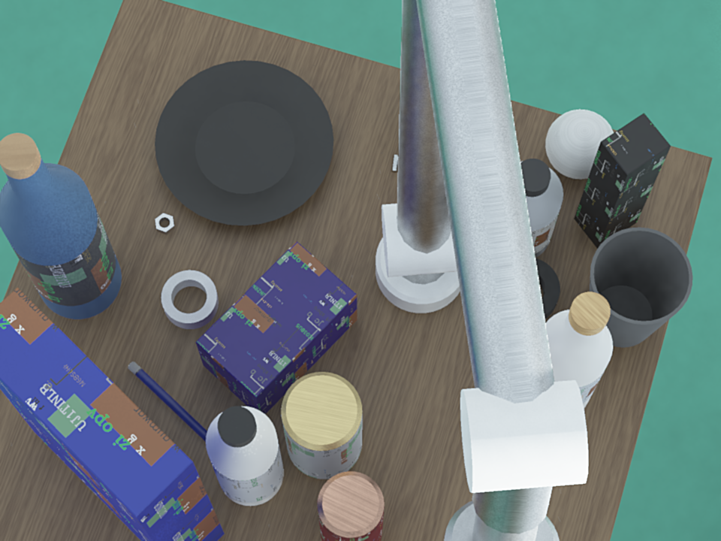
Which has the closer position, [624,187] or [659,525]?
[624,187]

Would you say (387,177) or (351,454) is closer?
(351,454)

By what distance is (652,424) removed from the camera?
2325 millimetres

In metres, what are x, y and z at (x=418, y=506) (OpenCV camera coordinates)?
(0.051, 0.206, 1.476)

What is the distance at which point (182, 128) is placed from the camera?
1578mm

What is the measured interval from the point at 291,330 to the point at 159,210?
20.2 centimetres

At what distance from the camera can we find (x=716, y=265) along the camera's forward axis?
94.41 inches

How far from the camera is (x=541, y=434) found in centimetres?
98.1

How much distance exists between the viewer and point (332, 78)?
1.606m

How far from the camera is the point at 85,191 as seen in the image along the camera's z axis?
136.5 cm

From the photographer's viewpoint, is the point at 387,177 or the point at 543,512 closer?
the point at 543,512

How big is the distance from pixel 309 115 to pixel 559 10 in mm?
1035

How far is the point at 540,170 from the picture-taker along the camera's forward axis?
1428 mm

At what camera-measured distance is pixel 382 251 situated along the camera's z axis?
1.514 metres

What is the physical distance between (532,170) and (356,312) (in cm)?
20.6

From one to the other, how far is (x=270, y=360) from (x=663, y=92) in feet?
3.985

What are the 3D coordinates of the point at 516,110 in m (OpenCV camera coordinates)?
(0.147, -0.150, 1.596)
